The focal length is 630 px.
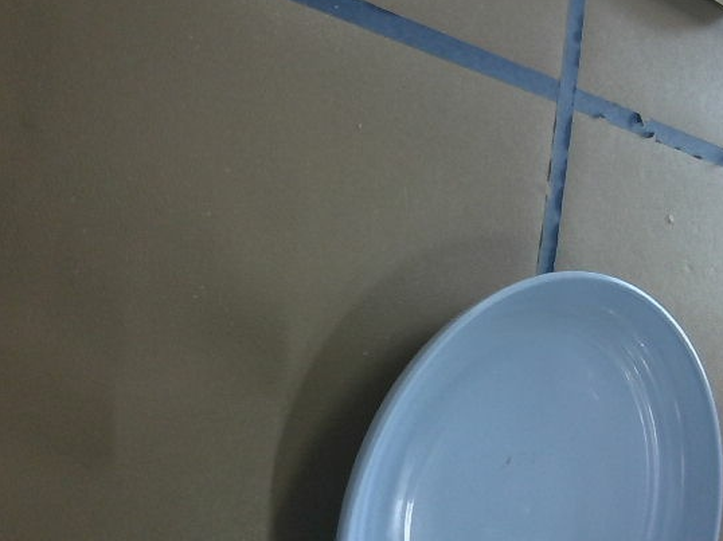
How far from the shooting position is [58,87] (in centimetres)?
17.8

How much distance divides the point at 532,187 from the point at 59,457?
0.198 m

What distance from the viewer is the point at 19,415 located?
0.176 m

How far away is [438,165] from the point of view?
0.239 m

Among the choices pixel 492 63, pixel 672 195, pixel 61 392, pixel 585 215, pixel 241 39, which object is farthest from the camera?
pixel 672 195

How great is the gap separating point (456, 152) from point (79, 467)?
16.7 cm

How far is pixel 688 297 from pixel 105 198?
0.276 metres

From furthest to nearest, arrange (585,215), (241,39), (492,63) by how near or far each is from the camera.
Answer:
1. (585,215)
2. (492,63)
3. (241,39)

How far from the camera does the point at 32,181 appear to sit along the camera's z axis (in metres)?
0.176

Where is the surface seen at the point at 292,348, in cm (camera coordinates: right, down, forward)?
(-2.3, 2.6, 21.3)

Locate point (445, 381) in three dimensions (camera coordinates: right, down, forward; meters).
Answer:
(0.031, 0.041, 0.231)

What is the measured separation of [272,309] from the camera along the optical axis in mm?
209

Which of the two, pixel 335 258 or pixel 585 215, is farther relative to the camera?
pixel 585 215

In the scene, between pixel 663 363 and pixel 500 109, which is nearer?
pixel 500 109

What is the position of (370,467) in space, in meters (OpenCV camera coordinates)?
(0.003, 0.064, 0.206)

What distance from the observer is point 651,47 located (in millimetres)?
296

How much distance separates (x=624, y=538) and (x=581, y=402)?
74mm

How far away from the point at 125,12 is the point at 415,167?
10.9cm

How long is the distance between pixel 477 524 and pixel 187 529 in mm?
113

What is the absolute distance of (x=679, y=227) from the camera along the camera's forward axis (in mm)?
309

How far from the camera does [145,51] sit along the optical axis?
7.42 inches

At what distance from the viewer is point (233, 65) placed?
20.1cm

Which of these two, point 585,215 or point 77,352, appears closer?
point 77,352
